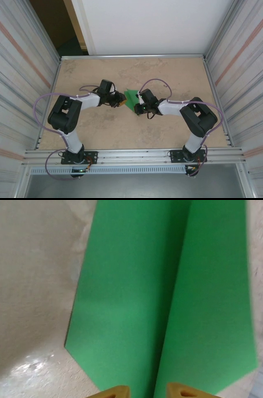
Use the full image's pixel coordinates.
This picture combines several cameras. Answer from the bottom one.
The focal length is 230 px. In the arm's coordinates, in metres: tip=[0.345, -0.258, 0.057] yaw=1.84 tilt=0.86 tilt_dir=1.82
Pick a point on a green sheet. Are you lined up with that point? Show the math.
Green sheet: pixel (129, 288)
Going straight down, the gripper lands at: (89, 354)
Gap right in the image ≈ 0.029 m
Gap up in the image ≈ 0.028 m
Image right, in the arm's axes = (cos(yaw), sin(yaw)) = (cos(1.84), sin(1.84)) = (-0.266, 0.964)
Image up, in the arm's axes = (-sin(yaw), cos(yaw)) = (-0.964, -0.266)
Move = gap right · image right + gap up · image up = 0.029 · (-0.266, 0.964) + 0.028 · (-0.964, -0.266) = (-0.035, 0.021) m
Target = tip + move = (0.345, -0.258) + (-0.035, 0.021) = (0.310, -0.237) m
Distance to move = √((-0.035)² + 0.021²) = 0.041 m
Lined up (within 0.02 m)? 0.041 ≥ 0.02, so no
